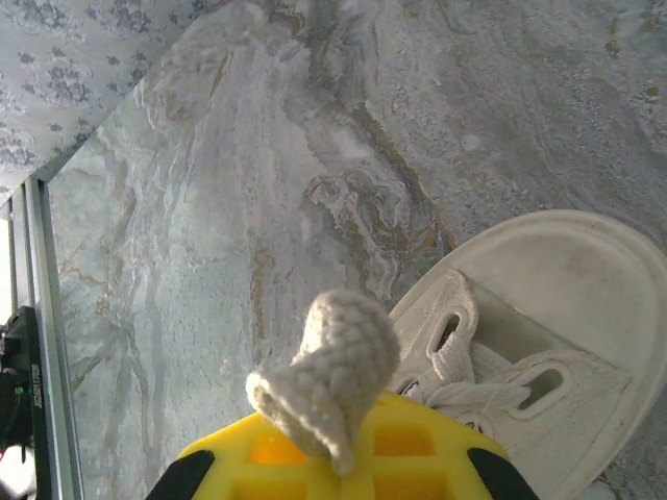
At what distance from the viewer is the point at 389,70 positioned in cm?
28.1

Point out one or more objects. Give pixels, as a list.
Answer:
- white braided lace (328, 379)

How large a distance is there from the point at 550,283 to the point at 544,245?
0.58 inches

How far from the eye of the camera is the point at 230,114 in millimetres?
357

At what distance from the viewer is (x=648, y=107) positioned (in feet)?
0.631

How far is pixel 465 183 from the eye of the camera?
22.7 centimetres

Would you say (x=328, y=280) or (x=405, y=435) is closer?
(x=405, y=435)

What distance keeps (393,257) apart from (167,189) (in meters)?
0.237

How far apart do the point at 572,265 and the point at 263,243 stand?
0.655ft

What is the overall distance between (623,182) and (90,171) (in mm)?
494

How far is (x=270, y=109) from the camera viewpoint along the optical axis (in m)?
0.331

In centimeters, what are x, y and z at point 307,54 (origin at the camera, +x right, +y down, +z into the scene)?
(-2.2, -16.0, 33.1)

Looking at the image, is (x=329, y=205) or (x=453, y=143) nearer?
(x=453, y=143)

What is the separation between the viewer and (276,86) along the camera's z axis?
0.338m

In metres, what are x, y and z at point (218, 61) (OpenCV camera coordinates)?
(-0.114, -0.184, 0.395)

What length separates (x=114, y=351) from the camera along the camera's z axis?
333mm

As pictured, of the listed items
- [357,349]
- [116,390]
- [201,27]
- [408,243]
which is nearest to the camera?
[357,349]

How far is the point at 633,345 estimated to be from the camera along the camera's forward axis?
0.423 feet
